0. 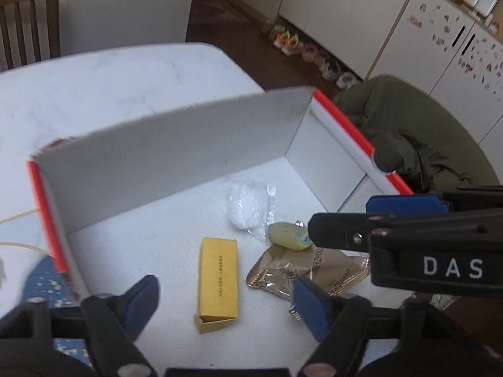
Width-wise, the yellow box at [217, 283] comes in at 0.032 m.
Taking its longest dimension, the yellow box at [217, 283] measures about 0.071 m.
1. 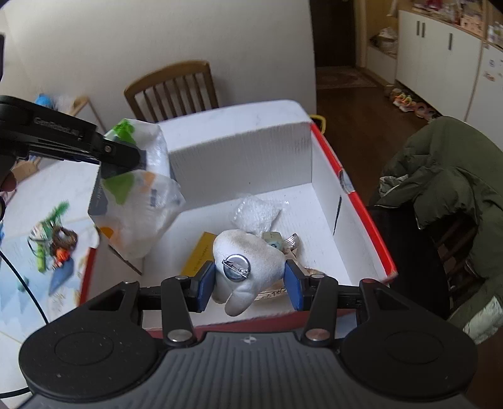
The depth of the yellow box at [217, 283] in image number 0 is 0.247 m.
